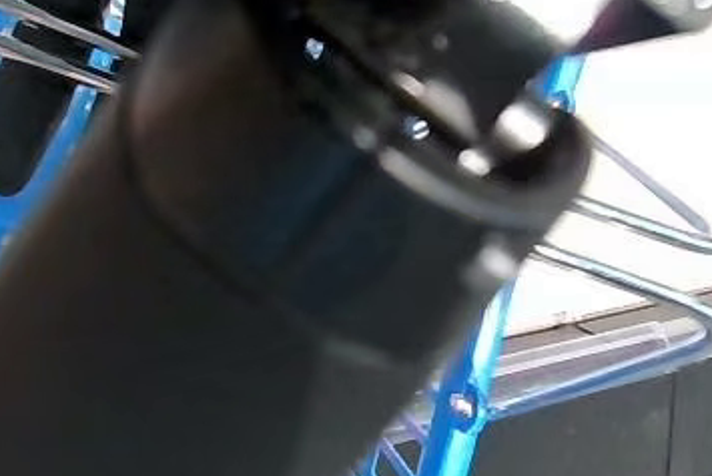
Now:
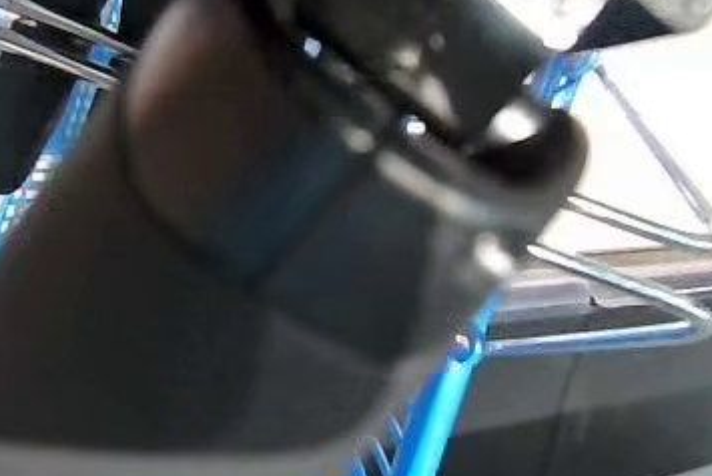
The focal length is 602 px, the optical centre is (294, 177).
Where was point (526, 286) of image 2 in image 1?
[599, 351]
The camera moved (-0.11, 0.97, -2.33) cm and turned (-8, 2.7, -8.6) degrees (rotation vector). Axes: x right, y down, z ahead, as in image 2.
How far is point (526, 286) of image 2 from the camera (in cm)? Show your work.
Match in image 1: (599, 351)
Lens distortion: small
Corrected for the turn = (599, 351) rotated by (8, -2.7, 8.6) degrees = (533, 299)
Parallax in y = 299 - 286 = 13 px
Pixels from centre = 299 - 177 = 122 px
Depth = (focal length * move down - pixels from centre * move ahead) / parallax = (602 * 0.97 - 122 * (-2.33)) / 13 = (583.94 - (-284.26)) / 13 = 868.2 / 13 = 66.8 cm
